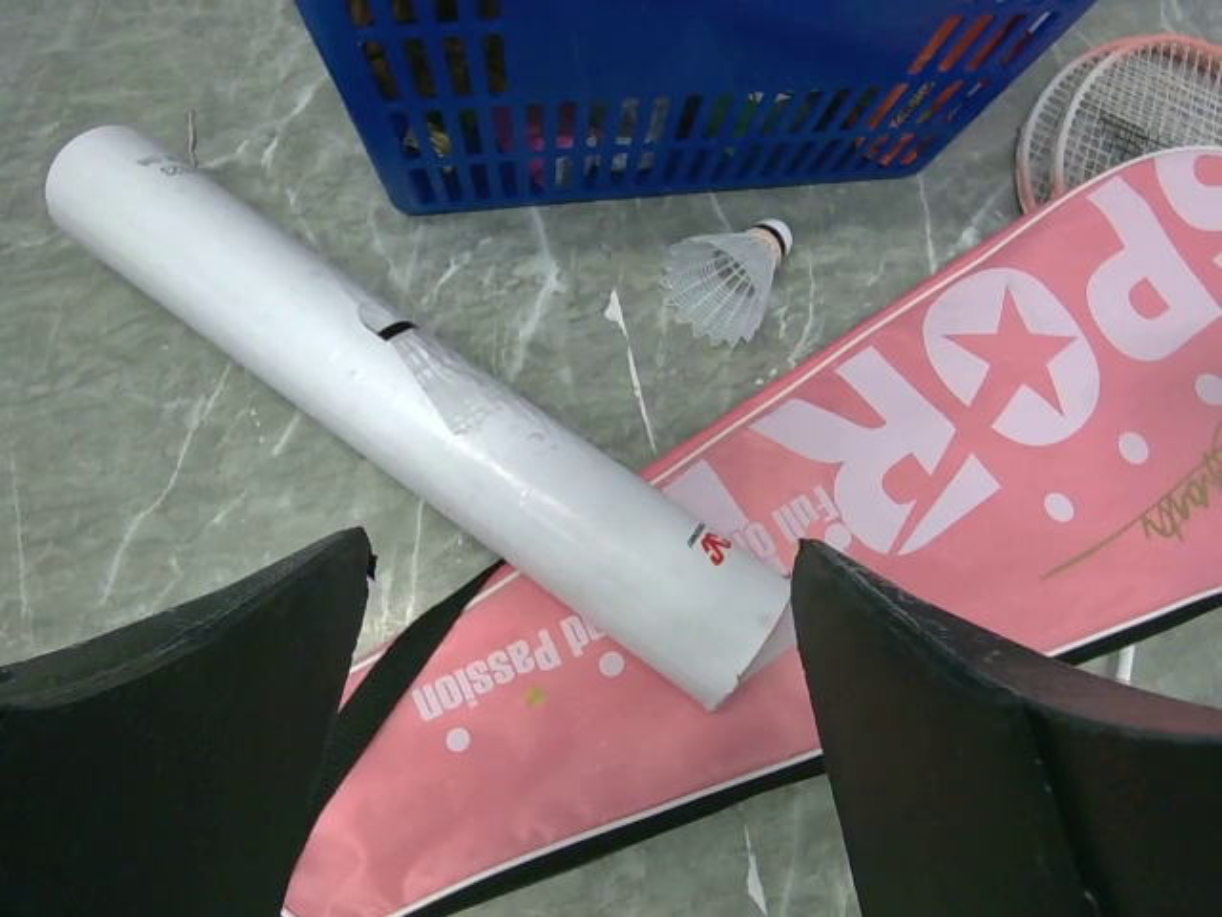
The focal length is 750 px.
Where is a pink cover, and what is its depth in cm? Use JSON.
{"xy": [1007, 444], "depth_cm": 38.7}
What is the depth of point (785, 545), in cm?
37.6
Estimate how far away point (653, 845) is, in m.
0.345
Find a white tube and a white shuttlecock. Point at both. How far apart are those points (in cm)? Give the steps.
White tube: at (566, 514), depth ≈ 31.1 cm
White shuttlecock: at (718, 276), depth ≈ 43.4 cm
Difference across the image ≈ 15.4 cm
Depth difference = 43.4 − 31.1 = 12.3 cm
Total distance = √(difference across the image² + depth difference²) = √(15.4² + 12.3²) = 19.7 cm
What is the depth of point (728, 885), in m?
0.343
